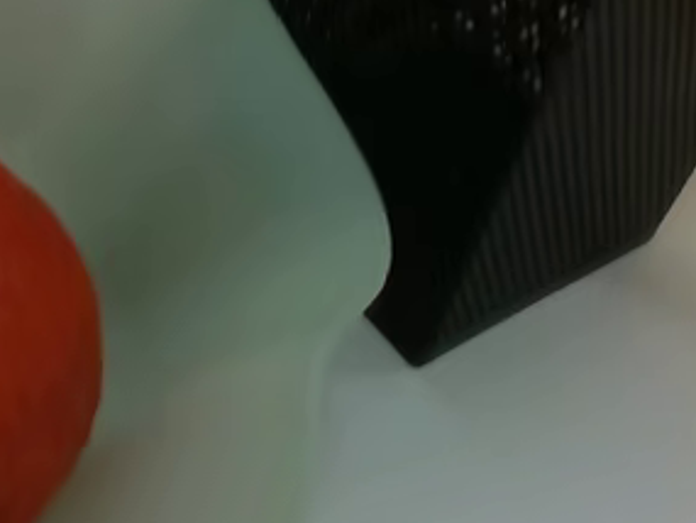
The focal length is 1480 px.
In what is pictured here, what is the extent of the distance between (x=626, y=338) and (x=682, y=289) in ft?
0.070

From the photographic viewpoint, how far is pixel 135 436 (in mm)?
257

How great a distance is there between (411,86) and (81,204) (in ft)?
0.246

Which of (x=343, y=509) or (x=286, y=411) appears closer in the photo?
(x=286, y=411)

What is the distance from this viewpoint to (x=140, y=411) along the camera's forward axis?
0.857ft

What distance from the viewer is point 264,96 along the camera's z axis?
0.901 feet

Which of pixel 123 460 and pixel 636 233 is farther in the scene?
pixel 636 233

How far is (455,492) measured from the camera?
0.947 feet

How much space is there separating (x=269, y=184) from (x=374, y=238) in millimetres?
25

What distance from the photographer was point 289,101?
27.1 centimetres

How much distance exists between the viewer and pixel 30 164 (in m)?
0.306

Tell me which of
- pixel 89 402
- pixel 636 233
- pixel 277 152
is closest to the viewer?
pixel 89 402

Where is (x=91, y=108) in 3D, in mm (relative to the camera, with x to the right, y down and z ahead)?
(-53, -32, 303)

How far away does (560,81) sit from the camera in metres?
0.242

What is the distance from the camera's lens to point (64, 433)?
232mm

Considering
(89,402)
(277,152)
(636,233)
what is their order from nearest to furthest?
(89,402) < (277,152) < (636,233)

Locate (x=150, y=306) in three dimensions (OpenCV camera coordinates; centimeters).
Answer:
(-3.7, 0.9, 28.1)

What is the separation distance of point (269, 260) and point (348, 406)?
0.044 m

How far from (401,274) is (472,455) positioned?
38 millimetres

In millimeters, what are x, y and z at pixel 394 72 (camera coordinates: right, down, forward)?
(8, -34, 270)

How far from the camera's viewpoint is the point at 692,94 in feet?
0.927

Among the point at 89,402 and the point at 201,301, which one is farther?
the point at 201,301
